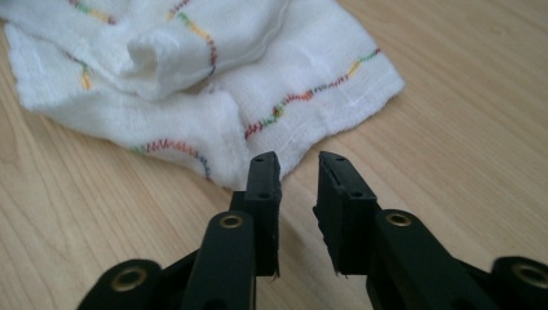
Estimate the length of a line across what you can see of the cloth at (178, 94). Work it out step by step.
Real size ≈ 18.1 cm
Edge pixels: (20, 94), (394, 94)
Size in pixels = 394 - 20 = 374 px
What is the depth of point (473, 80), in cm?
18.4
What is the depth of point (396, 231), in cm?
6.4
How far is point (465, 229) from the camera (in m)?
0.133
